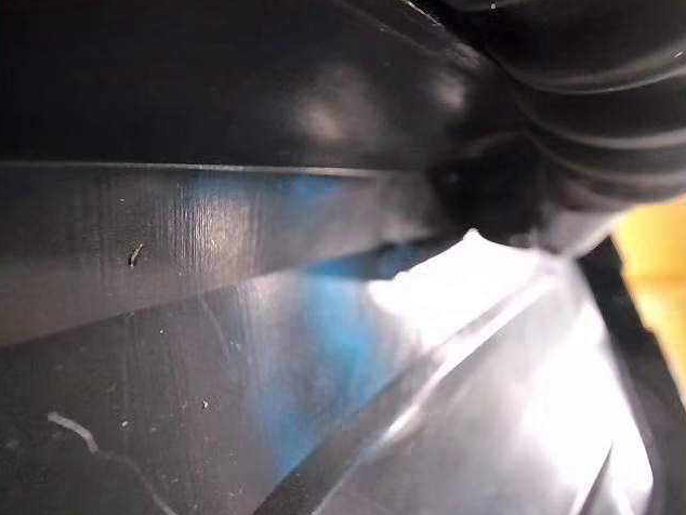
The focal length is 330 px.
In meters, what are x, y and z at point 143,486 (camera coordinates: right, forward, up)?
(-0.039, 0.063, -0.044)

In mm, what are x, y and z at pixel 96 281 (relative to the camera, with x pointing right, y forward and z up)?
(-45, 61, -4)

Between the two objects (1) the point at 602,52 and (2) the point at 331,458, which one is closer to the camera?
(1) the point at 602,52

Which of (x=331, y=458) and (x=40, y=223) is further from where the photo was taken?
(x=331, y=458)

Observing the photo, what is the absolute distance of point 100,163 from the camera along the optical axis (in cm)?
6.3

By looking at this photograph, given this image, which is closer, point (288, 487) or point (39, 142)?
point (39, 142)

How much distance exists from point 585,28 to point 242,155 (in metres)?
0.07

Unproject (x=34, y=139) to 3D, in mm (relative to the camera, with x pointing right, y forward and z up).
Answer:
(-50, 54, 19)

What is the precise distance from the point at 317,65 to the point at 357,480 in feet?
0.32

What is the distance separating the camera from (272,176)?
3.43 inches

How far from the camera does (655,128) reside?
0.169 feet

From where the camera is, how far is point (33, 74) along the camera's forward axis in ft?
0.15

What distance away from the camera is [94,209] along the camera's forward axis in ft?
0.20

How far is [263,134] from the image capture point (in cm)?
7.4

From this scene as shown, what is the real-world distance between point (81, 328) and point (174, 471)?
34 mm

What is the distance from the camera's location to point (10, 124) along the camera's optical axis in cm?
5.0

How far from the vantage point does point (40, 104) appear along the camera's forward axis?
5.0 centimetres

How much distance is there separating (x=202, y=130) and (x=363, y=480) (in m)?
0.09

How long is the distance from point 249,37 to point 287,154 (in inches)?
1.27

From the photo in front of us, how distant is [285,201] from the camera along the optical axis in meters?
0.09

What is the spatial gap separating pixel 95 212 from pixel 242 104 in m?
0.03
